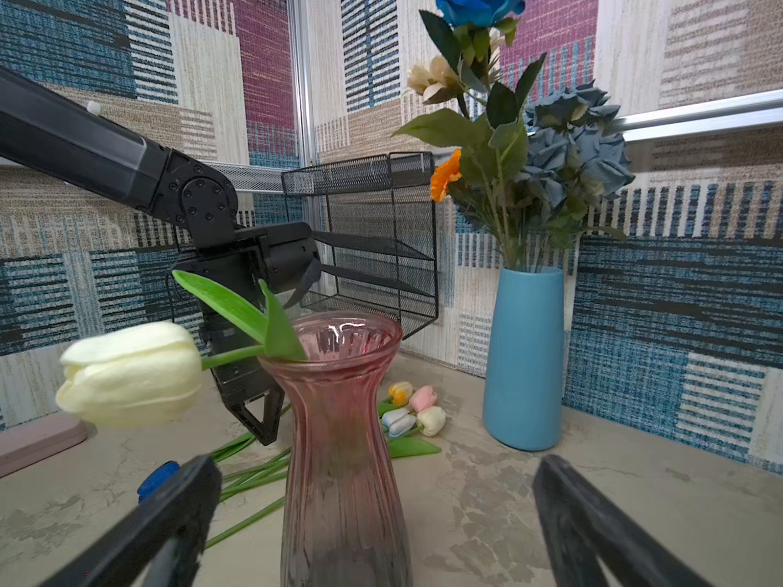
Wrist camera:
Input: A cursor meant for the blue vase near column 526, row 339 was placed on the pink vase near column 344, row 545 by mistake. Which direction, as seen in this photo, corrects it: right or left?
Output: right
Input: To touch the pink vase near column 344, row 545, would the camera have to travel farther than the blue vase near column 526, row 339 is from it?
Output: no
Input: Taking image rows numbered from the bottom, is the row of the pink vase near column 344, row 545 minus the row of the blue vase near column 526, row 339 negative or positive?
Output: negative
